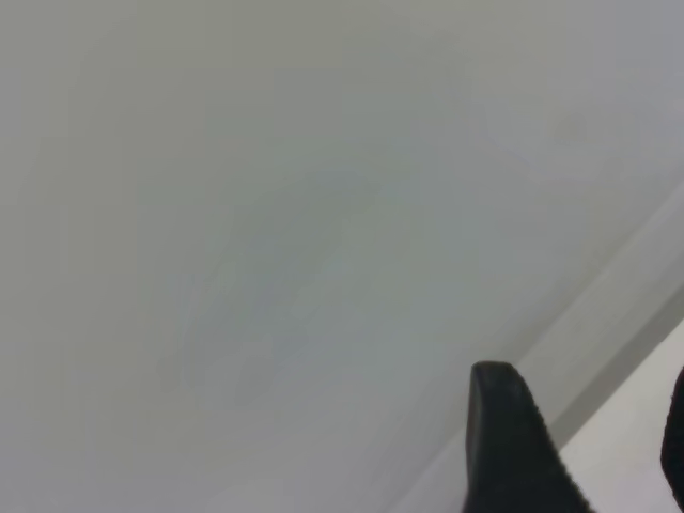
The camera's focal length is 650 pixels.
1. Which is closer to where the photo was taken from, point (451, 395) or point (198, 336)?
point (198, 336)
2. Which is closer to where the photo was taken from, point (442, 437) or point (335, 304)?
point (335, 304)
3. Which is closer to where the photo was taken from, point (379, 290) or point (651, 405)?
point (379, 290)
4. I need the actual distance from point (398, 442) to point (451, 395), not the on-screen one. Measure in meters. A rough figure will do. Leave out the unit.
0.06
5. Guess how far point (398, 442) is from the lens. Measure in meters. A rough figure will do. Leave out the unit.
0.52
